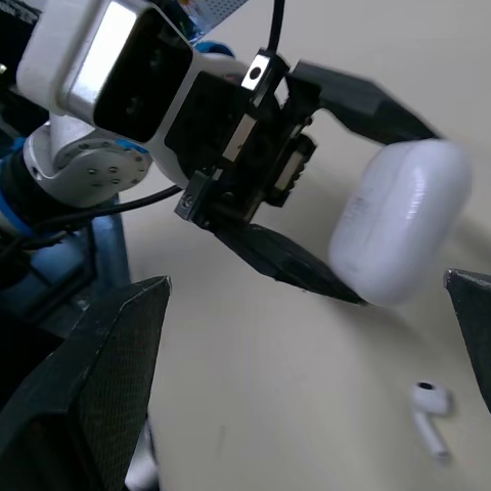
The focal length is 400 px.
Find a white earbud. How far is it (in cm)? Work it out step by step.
Position in the image: (431, 399)
Edges: (432, 384), (432, 455)
Apparent span = 455 - 384 = 71 px
Actual span ≈ 2.8 cm
Distance from the camera = focal length * actual span / apparent span = 400 * 2.8 / 71 = 15.8 cm
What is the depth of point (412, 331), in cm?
19.1
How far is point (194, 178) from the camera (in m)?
0.163
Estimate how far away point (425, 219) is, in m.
0.109
